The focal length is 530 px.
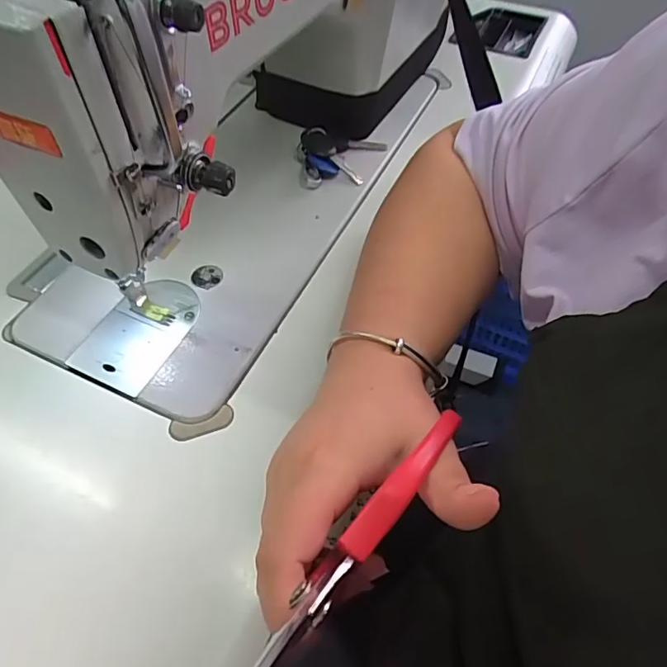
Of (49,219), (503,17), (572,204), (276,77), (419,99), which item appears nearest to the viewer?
(572,204)

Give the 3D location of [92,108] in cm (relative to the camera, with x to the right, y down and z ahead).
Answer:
(-11.0, -10.3, 24.2)

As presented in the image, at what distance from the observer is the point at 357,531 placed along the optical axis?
19.3cm

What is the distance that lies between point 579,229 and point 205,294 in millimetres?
265

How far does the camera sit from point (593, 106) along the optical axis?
0.267m

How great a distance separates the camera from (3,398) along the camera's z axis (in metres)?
0.358

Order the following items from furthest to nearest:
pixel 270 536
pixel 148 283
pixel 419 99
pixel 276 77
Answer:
pixel 419 99 > pixel 276 77 > pixel 148 283 > pixel 270 536

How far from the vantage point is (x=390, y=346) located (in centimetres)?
27.5

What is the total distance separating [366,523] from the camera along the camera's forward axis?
0.194 metres

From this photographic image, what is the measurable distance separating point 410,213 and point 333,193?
0.502 ft

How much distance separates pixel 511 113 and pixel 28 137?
0.267m

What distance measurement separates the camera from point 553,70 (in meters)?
0.633

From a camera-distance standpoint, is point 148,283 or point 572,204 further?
point 148,283

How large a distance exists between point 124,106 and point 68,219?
76 millimetres

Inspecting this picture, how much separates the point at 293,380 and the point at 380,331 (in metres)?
0.108

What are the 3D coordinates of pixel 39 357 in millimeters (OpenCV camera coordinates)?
(-210, 17, 378)

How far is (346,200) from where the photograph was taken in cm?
47.5

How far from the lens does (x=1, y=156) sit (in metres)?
0.272

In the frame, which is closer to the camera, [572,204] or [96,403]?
[572,204]

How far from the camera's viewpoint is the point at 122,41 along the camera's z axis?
0.760 ft

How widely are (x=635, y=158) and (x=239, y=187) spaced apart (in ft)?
1.026

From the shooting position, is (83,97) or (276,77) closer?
(83,97)

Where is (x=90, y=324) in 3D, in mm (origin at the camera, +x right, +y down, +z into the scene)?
(-182, -6, 397)
